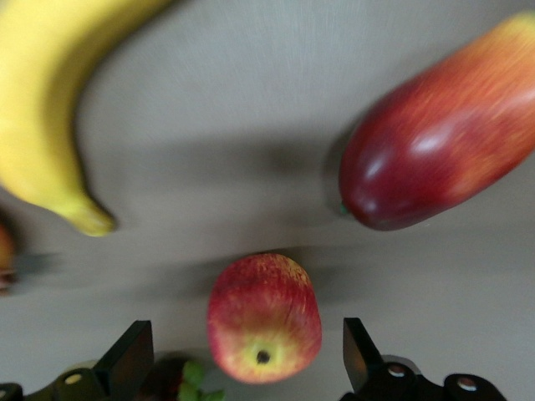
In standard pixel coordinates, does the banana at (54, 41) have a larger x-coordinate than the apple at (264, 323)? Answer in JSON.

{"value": "no"}

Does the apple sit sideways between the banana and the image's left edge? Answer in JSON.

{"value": "no"}

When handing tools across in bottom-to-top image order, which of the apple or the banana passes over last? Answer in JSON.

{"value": "the banana"}

